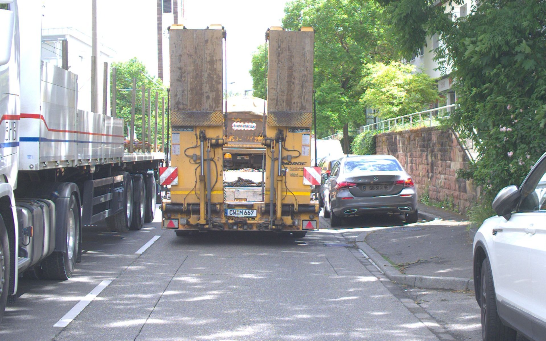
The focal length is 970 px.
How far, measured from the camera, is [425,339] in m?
8.15

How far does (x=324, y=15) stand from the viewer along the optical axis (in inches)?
1643

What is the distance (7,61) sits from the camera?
23.9 feet

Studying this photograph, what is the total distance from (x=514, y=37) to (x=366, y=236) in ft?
20.0

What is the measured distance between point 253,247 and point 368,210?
13.2 feet

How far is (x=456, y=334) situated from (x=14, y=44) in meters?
4.31

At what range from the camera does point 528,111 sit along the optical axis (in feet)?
41.8

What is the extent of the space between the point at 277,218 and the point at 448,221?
16.2ft

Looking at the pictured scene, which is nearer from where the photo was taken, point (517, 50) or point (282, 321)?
point (282, 321)

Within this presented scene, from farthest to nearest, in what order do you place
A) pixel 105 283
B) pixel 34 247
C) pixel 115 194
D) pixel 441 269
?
1. pixel 115 194
2. pixel 441 269
3. pixel 105 283
4. pixel 34 247

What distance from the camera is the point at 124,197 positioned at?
15.5 metres

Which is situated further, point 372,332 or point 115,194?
point 115,194

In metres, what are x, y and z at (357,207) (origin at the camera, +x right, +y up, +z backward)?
(1.70, -0.81, -19.29)

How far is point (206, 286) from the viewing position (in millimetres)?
11274

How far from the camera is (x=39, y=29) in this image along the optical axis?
9684mm

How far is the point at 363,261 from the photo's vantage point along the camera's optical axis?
1381 centimetres

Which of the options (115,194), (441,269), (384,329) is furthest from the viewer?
(115,194)

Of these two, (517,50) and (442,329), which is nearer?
(442,329)

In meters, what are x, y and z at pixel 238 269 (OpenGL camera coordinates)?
(-0.44, -1.34, -12.81)

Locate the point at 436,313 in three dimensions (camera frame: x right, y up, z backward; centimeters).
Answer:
(161, -141, -944)

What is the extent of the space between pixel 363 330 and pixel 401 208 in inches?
432

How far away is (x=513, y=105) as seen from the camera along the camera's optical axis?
42.1 ft

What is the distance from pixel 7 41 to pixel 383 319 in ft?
13.8
